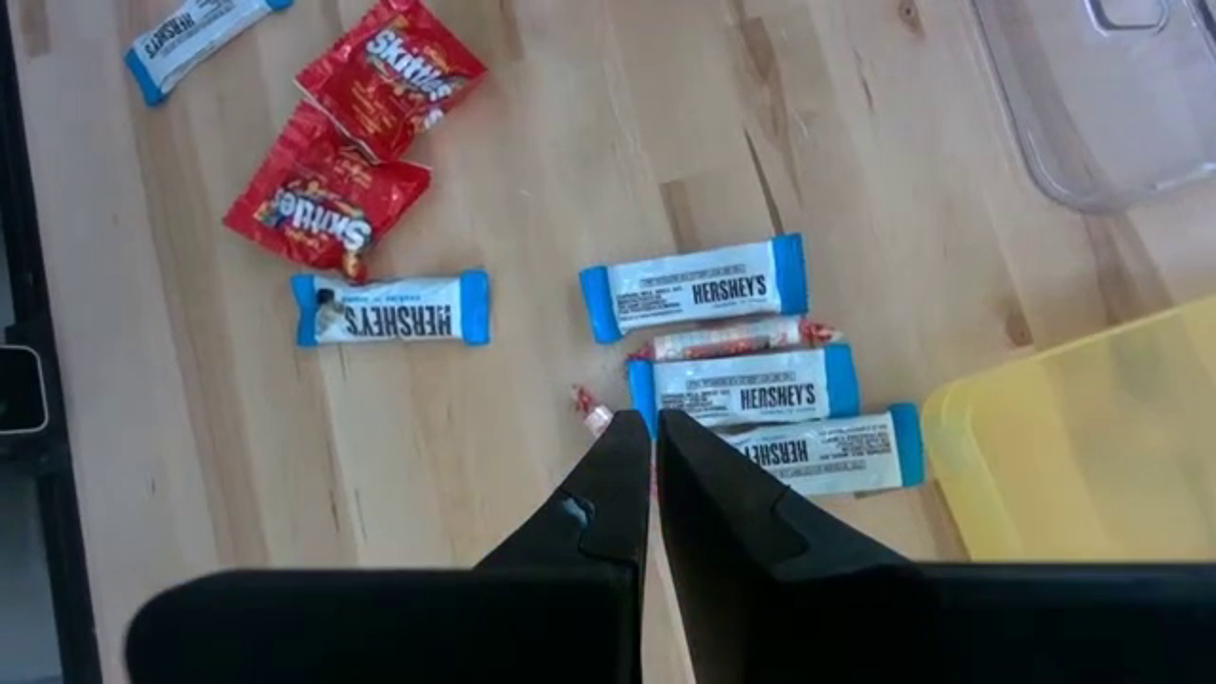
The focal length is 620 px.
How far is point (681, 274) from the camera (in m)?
0.266
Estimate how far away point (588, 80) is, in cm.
29.1
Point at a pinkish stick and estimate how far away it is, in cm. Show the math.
Location: (724, 342)
Edge pixels: (638, 350), (831, 328)
Size in the image = √((831 - 638)² + (350 - 328)²) = 194 px
Actual size ≈ 8.2 cm
Distance from the camera = focal length · actual size / size in the image = 620 · 8.2 / 194 = 26.2 cm
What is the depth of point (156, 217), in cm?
31.5
